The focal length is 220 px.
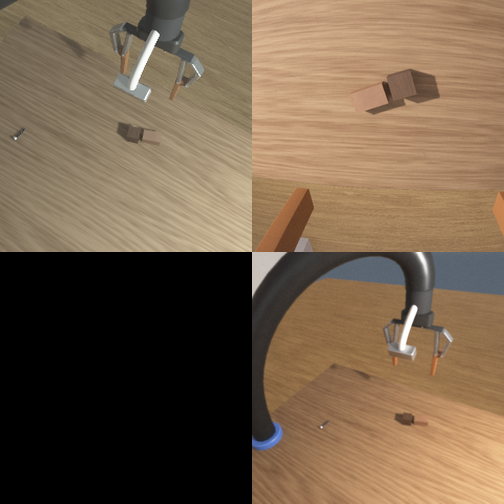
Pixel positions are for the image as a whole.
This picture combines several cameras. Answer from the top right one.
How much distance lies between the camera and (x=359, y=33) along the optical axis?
25.2cm

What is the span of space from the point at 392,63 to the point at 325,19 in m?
0.10

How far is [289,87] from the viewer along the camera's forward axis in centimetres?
28.5

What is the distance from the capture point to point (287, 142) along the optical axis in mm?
315

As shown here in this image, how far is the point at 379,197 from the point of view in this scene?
4.690 feet

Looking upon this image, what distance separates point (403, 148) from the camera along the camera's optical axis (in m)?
0.30

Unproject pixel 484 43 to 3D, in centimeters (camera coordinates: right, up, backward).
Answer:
(12.6, 10.3, -23.7)

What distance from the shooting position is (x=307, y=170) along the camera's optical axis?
32.9cm

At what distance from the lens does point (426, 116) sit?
0.28 metres

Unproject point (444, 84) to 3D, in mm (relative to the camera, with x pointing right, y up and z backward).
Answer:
(80, 52, -262)

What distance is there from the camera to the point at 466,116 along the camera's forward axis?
0.894 ft

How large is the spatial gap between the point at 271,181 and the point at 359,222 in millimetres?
720
